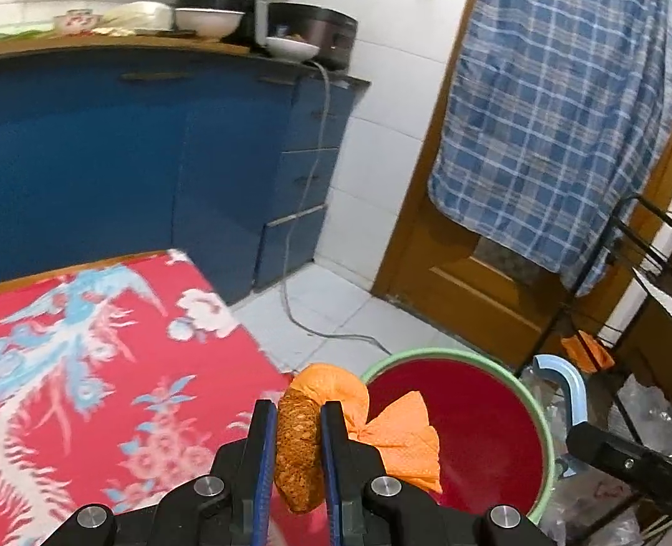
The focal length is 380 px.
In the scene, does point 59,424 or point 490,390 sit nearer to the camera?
point 59,424

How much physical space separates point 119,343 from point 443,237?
1.231m

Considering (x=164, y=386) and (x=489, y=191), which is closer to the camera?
(x=164, y=386)

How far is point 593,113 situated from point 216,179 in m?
1.150

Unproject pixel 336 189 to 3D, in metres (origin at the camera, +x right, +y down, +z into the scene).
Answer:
(0.007, -0.329, 1.488)

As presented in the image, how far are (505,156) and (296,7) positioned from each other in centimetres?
81.1

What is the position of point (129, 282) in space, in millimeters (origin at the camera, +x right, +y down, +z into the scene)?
(-214, 6, 361)

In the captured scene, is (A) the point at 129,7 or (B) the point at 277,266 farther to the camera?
(B) the point at 277,266

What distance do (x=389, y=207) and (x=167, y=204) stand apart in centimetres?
86.0

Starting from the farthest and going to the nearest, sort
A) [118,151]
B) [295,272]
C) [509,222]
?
1. [295,272]
2. [509,222]
3. [118,151]

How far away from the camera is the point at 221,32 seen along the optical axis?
707 millimetres

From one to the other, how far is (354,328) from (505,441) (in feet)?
3.091

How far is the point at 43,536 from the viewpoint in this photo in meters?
0.136

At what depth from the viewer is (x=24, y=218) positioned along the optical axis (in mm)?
479

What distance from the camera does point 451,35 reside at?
3.566ft

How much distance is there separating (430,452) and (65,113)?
665 mm

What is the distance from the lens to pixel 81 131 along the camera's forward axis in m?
0.514

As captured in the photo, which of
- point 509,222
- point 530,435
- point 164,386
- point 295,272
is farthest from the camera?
point 295,272

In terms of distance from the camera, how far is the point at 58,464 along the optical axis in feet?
0.594

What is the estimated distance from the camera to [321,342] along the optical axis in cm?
123.3

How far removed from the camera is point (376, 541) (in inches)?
2.46

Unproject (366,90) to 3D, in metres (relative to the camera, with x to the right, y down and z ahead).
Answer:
(0.123, -0.668, 1.296)

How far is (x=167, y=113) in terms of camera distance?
2.179 ft
